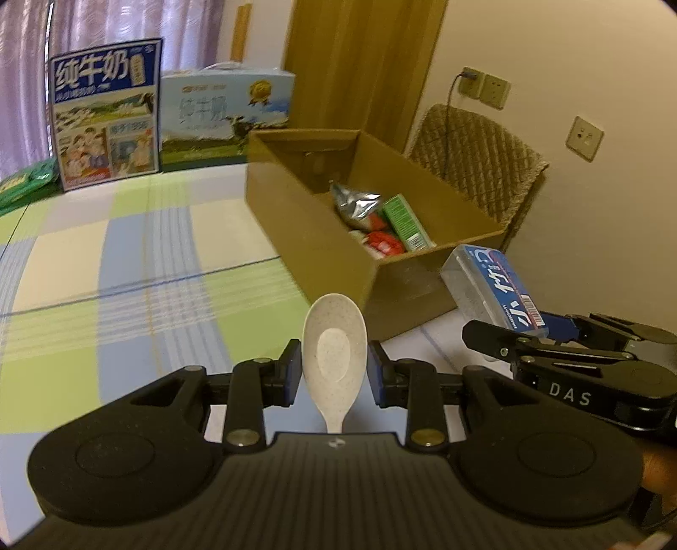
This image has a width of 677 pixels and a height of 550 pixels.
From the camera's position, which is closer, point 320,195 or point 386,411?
point 386,411

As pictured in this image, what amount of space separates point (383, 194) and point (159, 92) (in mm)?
457

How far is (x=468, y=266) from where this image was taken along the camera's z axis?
0.20 metres

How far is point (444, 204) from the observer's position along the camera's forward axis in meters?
0.42

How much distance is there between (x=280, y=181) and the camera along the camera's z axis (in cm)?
36.9

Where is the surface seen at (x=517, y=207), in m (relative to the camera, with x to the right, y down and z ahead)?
(0.449, -0.156, 0.680)

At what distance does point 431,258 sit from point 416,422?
0.23m

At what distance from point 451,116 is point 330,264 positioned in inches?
29.58

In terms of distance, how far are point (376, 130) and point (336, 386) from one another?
95.3 centimetres

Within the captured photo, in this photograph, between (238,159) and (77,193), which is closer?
(77,193)

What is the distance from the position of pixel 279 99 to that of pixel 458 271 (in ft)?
1.79

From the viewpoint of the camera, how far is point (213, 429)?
236 millimetres

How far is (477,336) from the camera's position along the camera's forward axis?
0.18 meters

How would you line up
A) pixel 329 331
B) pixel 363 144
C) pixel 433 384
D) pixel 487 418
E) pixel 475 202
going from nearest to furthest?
pixel 487 418
pixel 433 384
pixel 329 331
pixel 363 144
pixel 475 202

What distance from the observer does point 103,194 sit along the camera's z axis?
461 millimetres

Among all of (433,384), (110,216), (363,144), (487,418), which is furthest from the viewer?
(363,144)

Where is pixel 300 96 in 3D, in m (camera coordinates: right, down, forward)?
(-0.094, -0.454, 0.730)

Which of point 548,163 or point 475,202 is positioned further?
point 475,202

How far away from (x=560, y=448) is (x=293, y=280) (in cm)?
37.3

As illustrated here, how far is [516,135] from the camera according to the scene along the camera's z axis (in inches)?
27.53

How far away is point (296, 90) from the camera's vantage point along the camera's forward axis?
0.71 m

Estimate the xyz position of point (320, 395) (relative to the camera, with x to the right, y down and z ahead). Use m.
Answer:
(-0.008, 0.059, 0.141)

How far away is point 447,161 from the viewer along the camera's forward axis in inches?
33.38
